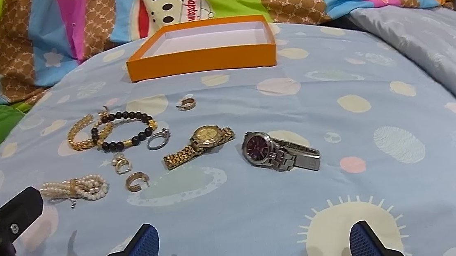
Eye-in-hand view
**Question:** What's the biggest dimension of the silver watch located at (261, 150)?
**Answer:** About 5.9 cm.

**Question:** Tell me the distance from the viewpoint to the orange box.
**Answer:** About 43.8 cm.

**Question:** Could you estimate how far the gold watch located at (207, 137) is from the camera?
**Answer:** About 20.1 cm.

